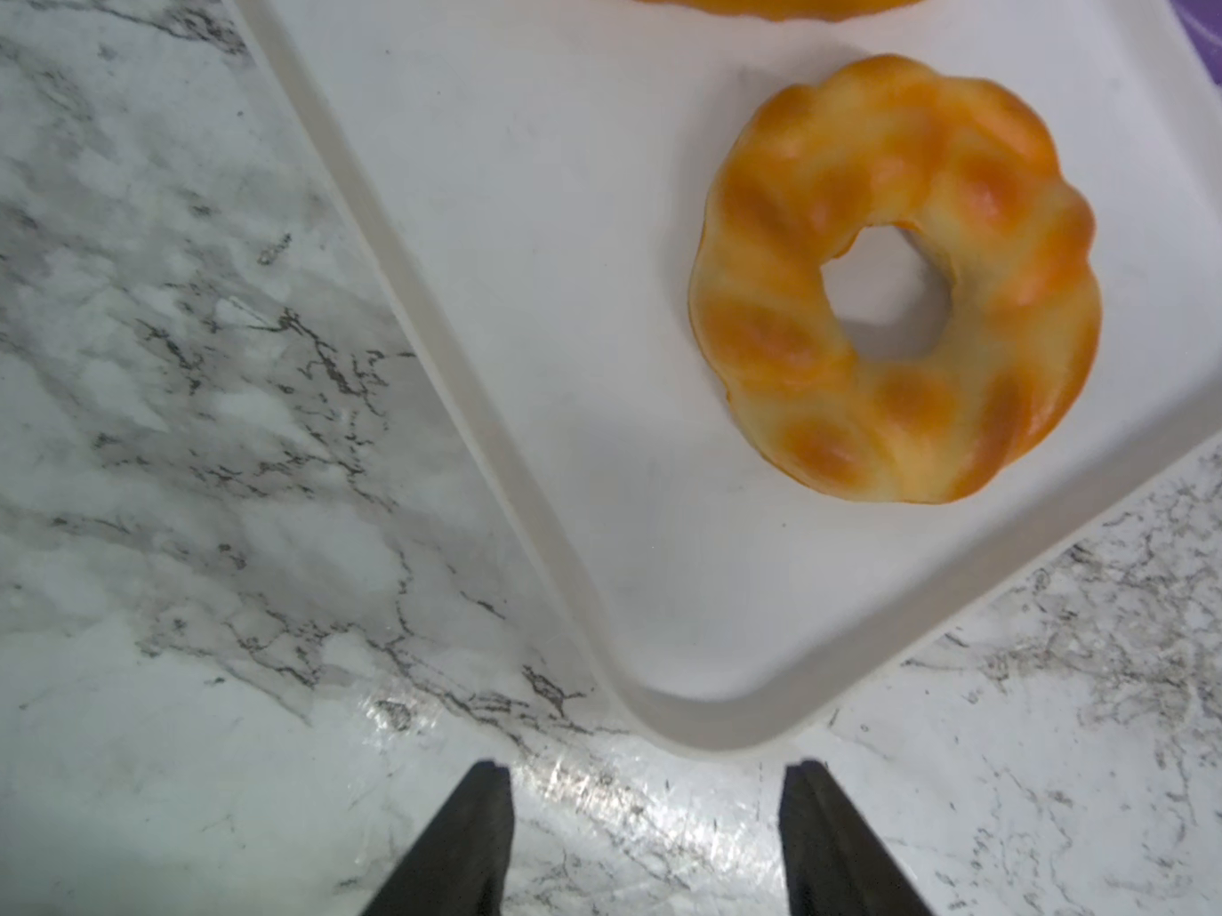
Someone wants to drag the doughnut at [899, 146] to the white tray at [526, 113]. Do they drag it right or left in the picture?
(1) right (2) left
(2) left

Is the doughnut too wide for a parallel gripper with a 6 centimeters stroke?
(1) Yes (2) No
(1) Yes

